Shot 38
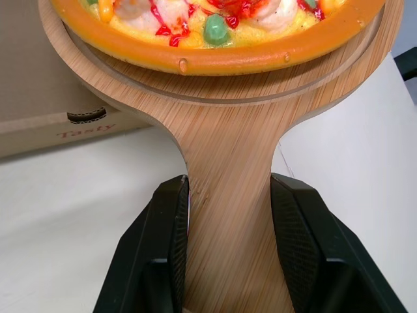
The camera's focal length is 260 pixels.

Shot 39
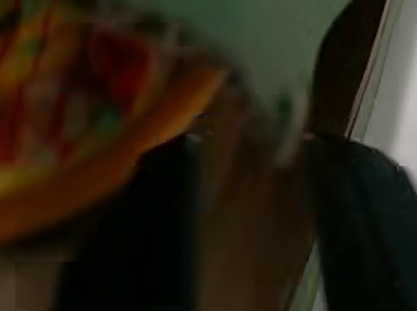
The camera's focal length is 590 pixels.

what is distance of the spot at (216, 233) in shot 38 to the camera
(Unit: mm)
89 mm
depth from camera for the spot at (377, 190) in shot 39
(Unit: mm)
78 mm
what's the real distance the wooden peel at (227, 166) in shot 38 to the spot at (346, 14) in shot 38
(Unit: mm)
79 mm
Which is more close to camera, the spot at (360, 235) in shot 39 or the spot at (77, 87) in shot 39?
The spot at (360, 235) in shot 39
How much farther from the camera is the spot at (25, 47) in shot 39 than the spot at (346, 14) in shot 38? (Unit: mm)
98 mm
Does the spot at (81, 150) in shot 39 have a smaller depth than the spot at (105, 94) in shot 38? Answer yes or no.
No
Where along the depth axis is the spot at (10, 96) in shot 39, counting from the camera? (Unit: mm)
195 mm
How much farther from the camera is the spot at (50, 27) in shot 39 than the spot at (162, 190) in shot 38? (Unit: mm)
122 mm
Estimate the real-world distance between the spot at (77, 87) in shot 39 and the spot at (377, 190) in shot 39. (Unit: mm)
131 mm
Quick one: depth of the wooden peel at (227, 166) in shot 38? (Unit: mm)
99 mm
